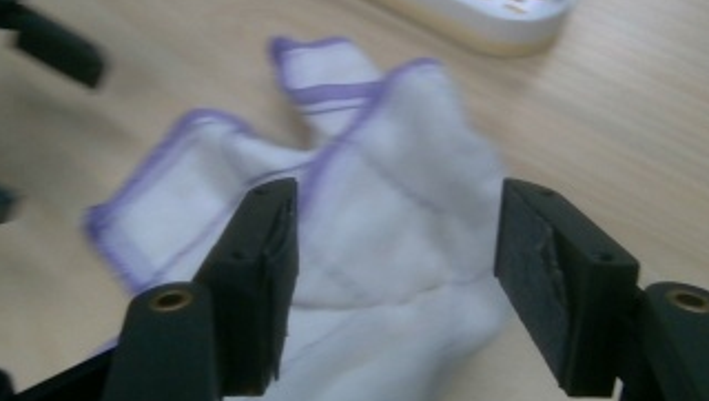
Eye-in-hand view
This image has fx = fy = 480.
Q: Pixel (x=526, y=34) is how far from the camera? Round it. Reply in plain English.
A: The camera sees pixel (x=526, y=34) at a depth of 24 cm.
Q: Find the depth of pixel (x=233, y=153). Round it. Reply in plain English.
A: Pixel (x=233, y=153) has a depth from the camera of 21 cm.
Q: What's the z-distance of pixel (x=625, y=291) from the camera? Round it. Reply in plain English.
A: The scene depth at pixel (x=625, y=291) is 7 cm.
Q: Depth reading at pixel (x=114, y=331)? Round it. Reply in plain English.
A: From the viewpoint of this photo, pixel (x=114, y=331) is 19 cm away.
